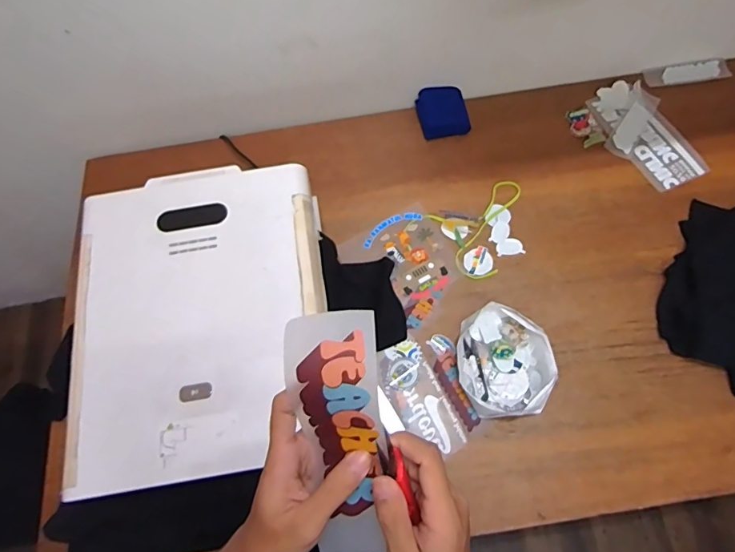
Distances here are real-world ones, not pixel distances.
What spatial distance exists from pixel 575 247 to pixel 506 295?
18.6 centimetres

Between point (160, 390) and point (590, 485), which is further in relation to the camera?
point (590, 485)

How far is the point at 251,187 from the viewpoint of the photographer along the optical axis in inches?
31.23

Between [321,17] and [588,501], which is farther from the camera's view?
[321,17]

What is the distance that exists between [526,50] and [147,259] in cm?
91.3

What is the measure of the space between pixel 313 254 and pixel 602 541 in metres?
1.33

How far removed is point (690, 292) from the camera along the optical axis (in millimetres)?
844

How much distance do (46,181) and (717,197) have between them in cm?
187.9

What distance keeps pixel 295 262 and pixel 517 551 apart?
126.0 cm

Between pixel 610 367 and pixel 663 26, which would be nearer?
pixel 610 367

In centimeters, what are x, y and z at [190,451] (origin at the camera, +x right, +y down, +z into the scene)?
(-25.6, 25.3, 64.4)

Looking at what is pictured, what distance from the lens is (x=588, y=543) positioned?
138.3 cm

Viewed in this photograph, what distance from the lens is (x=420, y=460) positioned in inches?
11.89

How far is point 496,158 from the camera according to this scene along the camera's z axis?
1.01 m

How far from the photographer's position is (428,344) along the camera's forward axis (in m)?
0.85

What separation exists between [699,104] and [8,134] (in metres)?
1.81

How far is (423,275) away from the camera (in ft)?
2.98

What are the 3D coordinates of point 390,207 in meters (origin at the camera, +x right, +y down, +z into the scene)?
(0.050, -0.151, 0.975)

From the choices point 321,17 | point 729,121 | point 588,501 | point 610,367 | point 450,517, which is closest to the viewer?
point 450,517

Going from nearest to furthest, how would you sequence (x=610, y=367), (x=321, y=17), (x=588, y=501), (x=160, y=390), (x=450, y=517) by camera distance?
(x=450, y=517) < (x=160, y=390) < (x=588, y=501) < (x=610, y=367) < (x=321, y=17)

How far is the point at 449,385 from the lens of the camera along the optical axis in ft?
2.70

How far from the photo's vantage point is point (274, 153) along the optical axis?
103.9 cm

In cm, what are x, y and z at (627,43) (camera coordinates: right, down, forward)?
(59.2, -52.9, 101.3)
